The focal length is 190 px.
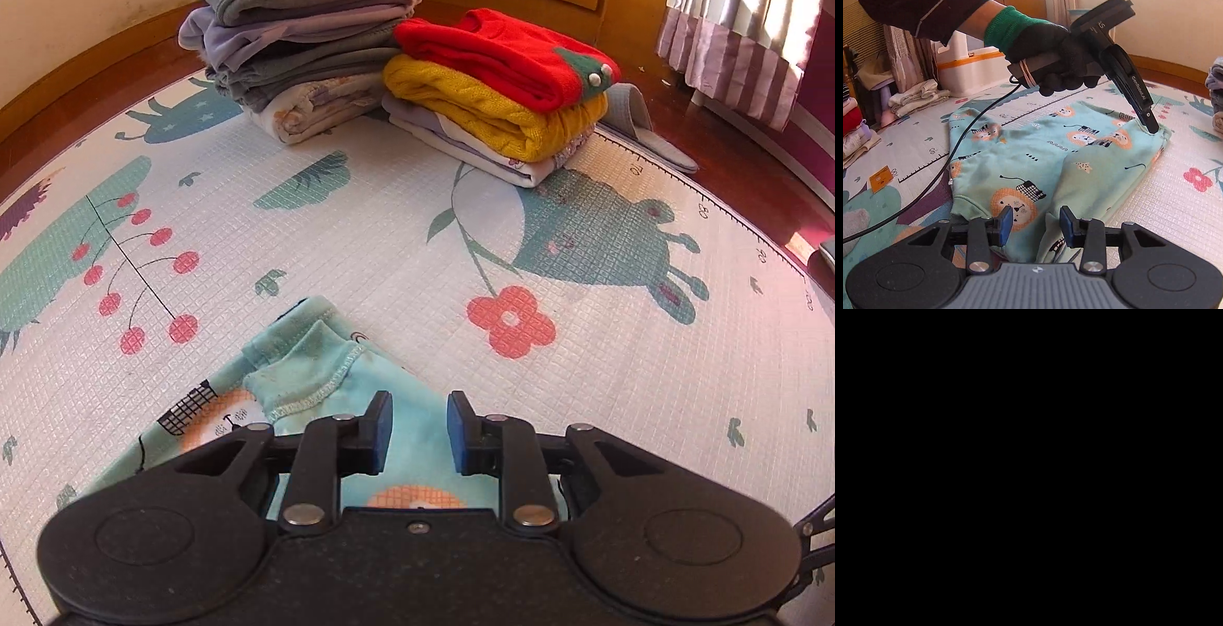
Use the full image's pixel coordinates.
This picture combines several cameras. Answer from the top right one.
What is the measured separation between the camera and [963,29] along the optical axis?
9.01 inches

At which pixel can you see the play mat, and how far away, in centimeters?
(1168,197), 21.1 centimeters

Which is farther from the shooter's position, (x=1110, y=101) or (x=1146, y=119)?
(x=1110, y=101)

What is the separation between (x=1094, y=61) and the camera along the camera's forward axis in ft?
0.73

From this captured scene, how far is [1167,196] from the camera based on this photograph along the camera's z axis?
21.3 centimetres

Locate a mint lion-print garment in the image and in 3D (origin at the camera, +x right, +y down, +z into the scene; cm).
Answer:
(1038, 155), at (0.9, 0.1, 31.6)

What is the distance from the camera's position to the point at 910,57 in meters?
0.67

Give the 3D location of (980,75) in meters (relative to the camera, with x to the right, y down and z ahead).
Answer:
(-0.230, -0.344, 0.779)

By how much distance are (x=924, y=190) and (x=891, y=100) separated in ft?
1.96

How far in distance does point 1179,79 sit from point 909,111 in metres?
1.60

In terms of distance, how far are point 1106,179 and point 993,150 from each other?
20.0 centimetres

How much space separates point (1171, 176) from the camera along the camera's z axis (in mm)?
244

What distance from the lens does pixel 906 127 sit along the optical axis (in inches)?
22.22

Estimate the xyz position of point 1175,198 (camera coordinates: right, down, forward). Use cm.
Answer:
(19.4, 5.8, 20.7)

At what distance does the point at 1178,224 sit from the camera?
0.568 feet

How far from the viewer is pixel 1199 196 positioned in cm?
19.9

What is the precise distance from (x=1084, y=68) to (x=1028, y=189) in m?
0.17

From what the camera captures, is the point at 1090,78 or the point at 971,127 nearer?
the point at 1090,78

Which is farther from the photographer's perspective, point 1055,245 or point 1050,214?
point 1050,214
